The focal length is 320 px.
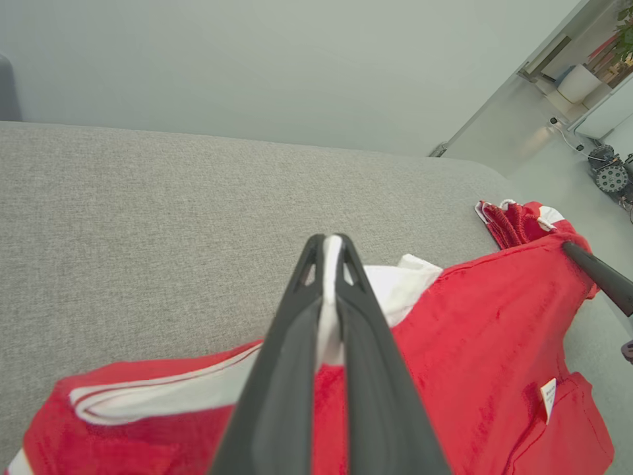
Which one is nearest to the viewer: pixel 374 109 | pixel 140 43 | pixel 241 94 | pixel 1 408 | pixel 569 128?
pixel 1 408

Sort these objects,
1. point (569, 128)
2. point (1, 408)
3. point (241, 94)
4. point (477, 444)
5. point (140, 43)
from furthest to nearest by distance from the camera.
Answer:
1. point (569, 128)
2. point (241, 94)
3. point (140, 43)
4. point (477, 444)
5. point (1, 408)

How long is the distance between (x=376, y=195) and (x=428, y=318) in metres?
0.14

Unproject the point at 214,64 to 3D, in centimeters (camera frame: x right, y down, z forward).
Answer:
(-15.5, -26.4, 47.4)

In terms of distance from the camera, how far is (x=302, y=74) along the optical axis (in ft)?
1.76

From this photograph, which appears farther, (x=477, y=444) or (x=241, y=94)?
(x=241, y=94)

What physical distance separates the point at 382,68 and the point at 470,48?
0.19 metres

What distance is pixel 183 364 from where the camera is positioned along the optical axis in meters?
0.17

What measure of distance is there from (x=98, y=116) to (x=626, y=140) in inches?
142.39

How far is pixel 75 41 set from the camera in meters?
0.39

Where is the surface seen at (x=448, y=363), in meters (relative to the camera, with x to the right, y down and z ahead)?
(0.099, 0.094, 0.241)

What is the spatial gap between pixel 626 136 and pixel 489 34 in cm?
301.3

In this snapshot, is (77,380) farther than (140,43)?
No

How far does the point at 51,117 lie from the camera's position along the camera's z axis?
45.7 cm

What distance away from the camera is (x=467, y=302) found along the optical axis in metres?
0.27

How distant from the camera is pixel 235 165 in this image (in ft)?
0.92

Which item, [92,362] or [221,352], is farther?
[221,352]

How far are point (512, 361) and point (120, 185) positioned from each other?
1.092 feet

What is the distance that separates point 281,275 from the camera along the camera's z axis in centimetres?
22.8

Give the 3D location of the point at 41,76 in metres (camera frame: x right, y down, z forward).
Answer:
(-0.369, -0.216, 0.405)

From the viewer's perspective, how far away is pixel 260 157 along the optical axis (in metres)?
0.30

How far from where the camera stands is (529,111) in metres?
2.62

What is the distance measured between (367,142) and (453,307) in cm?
55.4
